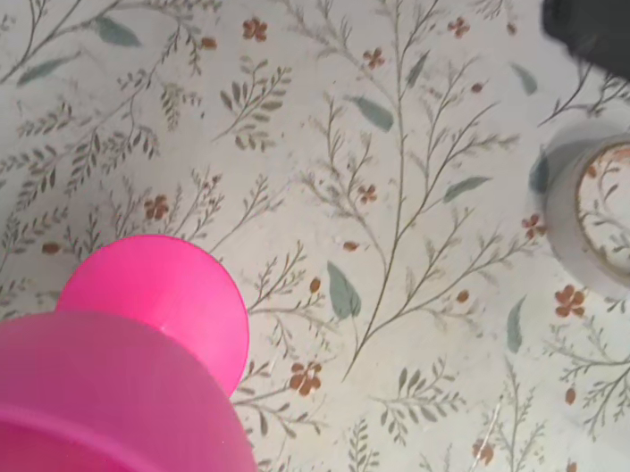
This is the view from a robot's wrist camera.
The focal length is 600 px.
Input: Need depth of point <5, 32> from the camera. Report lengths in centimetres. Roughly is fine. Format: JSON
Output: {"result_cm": 36}
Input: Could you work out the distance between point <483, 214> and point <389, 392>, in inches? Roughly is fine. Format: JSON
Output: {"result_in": 5}
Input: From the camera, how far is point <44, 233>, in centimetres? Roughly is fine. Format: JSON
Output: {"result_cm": 34}
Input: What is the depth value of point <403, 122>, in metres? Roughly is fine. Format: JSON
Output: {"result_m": 0.39}
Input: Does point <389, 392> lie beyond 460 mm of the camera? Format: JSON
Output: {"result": false}
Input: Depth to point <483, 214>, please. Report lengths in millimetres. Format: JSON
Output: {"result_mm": 378}
